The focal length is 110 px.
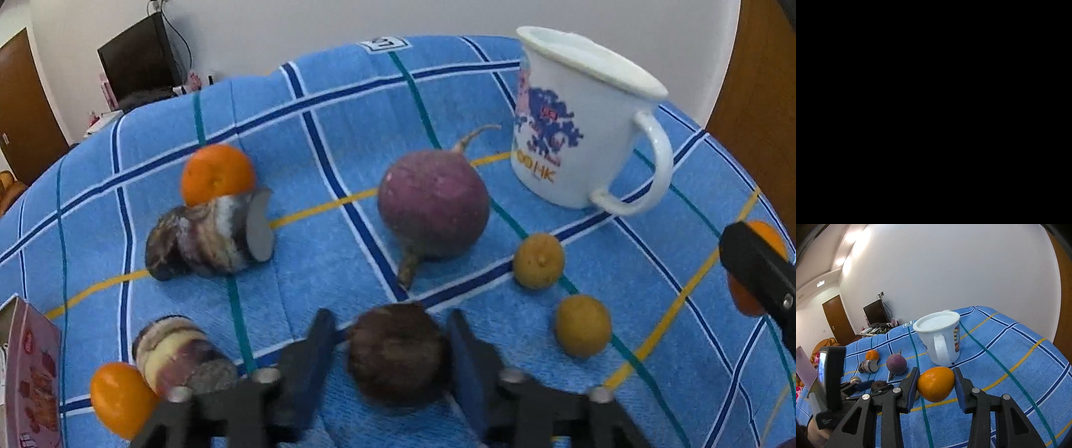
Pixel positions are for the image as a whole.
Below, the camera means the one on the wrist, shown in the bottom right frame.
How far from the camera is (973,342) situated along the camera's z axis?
248 mm

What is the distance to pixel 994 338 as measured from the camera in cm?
21.0

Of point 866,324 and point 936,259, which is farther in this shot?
point 866,324

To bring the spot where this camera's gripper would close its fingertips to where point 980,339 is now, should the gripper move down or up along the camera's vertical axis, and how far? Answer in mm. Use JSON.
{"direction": "up", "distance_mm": 45}

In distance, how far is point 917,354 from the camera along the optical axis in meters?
0.295

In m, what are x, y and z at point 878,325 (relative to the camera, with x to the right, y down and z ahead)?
(-1.114, -0.340, 1.856)

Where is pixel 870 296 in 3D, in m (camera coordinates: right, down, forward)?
(-1.327, -0.958, 1.730)

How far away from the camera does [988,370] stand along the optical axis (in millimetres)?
177

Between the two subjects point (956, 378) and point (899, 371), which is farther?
point (899, 371)

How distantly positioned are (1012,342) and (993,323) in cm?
8.6

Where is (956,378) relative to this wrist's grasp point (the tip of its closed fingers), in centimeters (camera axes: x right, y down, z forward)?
(1.9, -0.1, -2.8)

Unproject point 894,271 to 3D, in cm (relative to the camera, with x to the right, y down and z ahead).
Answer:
(-59.7, -102.4, 118.8)

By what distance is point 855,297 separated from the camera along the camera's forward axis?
208.1cm

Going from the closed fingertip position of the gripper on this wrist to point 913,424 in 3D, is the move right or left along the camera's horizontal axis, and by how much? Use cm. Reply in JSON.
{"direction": "left", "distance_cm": 3.5}

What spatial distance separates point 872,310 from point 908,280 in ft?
3.336

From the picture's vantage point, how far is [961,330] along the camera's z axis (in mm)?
301

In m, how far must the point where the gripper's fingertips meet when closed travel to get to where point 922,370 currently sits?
0.114

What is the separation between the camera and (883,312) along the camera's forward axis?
5.232ft

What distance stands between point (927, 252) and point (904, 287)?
58.5cm

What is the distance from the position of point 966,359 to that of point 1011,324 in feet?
0.446

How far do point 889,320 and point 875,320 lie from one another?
1.411 feet

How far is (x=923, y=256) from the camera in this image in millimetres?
903

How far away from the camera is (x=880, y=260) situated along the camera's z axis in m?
1.144

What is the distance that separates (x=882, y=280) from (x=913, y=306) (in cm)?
77.8

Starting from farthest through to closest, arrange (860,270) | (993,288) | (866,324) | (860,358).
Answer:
(866,324), (860,270), (993,288), (860,358)

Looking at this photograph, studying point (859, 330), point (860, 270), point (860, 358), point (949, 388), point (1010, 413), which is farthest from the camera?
point (859, 330)

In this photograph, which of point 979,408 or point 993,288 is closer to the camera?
point 979,408
